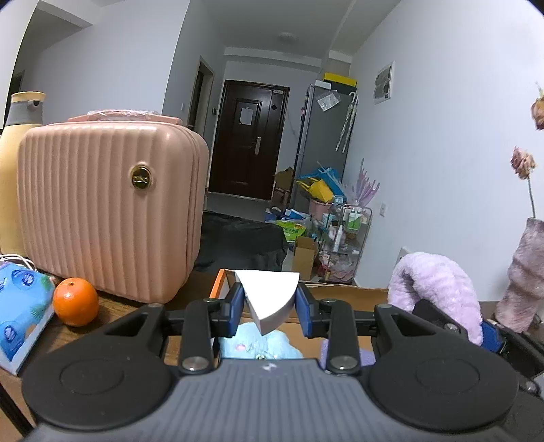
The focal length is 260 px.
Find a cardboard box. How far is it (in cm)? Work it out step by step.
Position in the image: (305, 246)
Edges: (293, 257), (313, 260)
Size in the image = √((313 - 293)² + (260 - 257)²) = 20 px
Physical size ≈ 16.7 cm
Depth = focal length × physical size / size in the image = 260 × 16.7 / 20 = 217.1 cm
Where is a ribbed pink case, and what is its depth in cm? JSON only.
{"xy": [95, 227], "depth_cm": 26.2}
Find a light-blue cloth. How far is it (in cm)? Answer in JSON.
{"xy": [246, 344], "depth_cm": 22.9}
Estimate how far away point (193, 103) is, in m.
3.201
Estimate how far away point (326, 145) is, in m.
2.723
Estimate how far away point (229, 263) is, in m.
1.133
